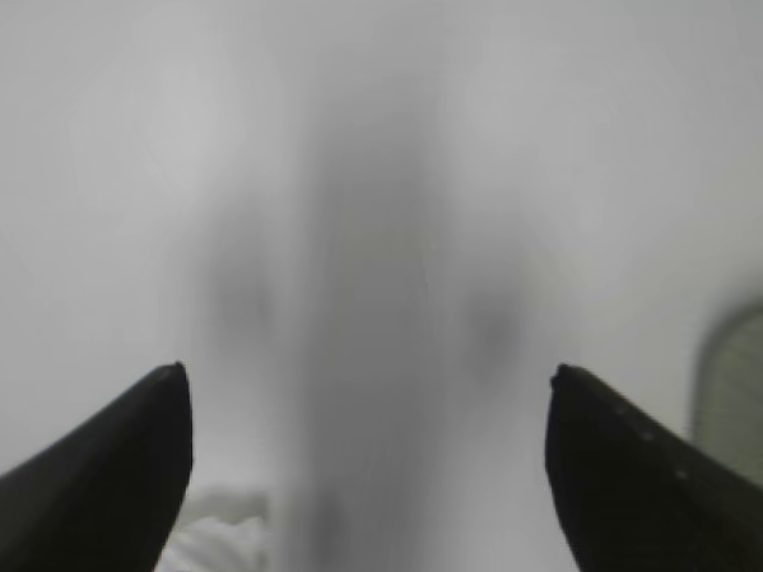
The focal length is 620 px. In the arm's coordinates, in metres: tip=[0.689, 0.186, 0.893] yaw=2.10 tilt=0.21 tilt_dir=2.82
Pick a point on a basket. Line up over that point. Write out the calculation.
Basket: pixel (735, 387)
Where the gripper would land: (317, 268)
Gap right in the picture ≈ 0.170 m
Gap up in the picture ≈ -0.052 m
Picture right, in the arm's axes = (cos(yaw), sin(yaw)) = (cos(2.10), sin(2.10)) = (-0.505, 0.863)
Picture up, in the arm's axes = (-sin(yaw), cos(yaw)) = (-0.863, -0.505)
Move = gap right * picture right + gap up * picture up = 0.170 * (-0.505, 0.863) + (-0.052) * (-0.863, -0.505) = (-0.041, 0.173) m
New position = tip + move = (0.689, 0.186) + (-0.041, 0.173) = (0.648, 0.359) m
Length of the move = sqrt((-0.041)^2 + 0.173^2) = 0.178 m
Lined up already (within 0.02 m)? 0.178 >= 0.02, so no
